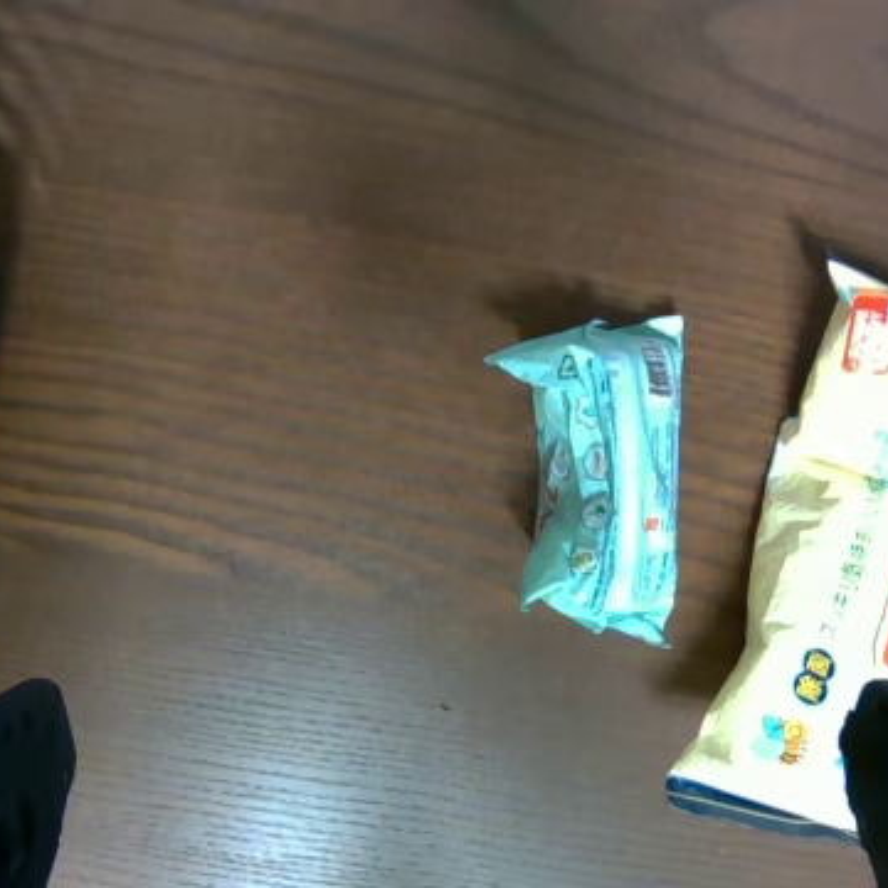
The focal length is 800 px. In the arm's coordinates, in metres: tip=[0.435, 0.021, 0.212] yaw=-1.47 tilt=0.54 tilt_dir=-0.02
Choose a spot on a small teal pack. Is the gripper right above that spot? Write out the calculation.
Small teal pack: pixel (600, 371)
Going straight down, the gripper lands at: (403, 577)
Error right in the image ≈ 0.066 m
Error up in the image ≈ 0.076 m
Image right, in the arm's axes = (cos(yaw), sin(yaw)) = (cos(-1.47), sin(-1.47)) = (0.101, -0.995)
Image up, in the arm's axes = (-sin(yaw), cos(yaw)) = (0.995, 0.101)
Move = error right * image right + error up * image up = 0.066 * (0.101, -0.995) + 0.076 * (0.995, 0.101) = (0.082, -0.058) m
Target = tip + move = (0.435, 0.021) + (0.082, -0.058) = (0.517, -0.037) m
Length of the move = sqrt(0.082^2 + (-0.058)^2) = 0.100 m
Lined up (within 0.02 m)? 0.100 >= 0.02, so no
